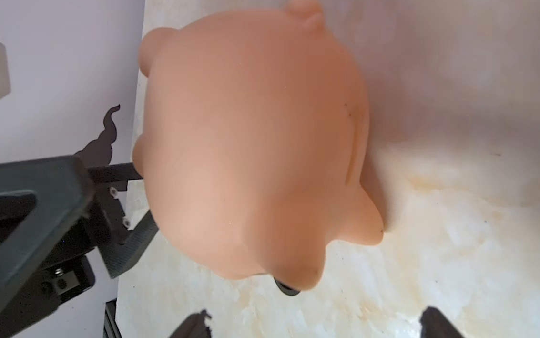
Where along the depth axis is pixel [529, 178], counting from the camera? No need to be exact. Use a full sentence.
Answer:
In this image, the depth of pixel [529, 178] is roughly 11 cm.
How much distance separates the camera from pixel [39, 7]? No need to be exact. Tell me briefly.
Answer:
Pixel [39, 7] has a depth from the camera of 47 cm.
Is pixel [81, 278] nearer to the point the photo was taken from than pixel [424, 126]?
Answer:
No
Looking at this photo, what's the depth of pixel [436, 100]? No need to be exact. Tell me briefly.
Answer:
The camera sees pixel [436, 100] at a depth of 14 cm.
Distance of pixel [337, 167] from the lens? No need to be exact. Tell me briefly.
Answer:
The camera is separated from pixel [337, 167] by 13 cm.
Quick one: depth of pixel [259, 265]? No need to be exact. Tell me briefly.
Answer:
By my estimate, pixel [259, 265] is 13 cm from the camera.
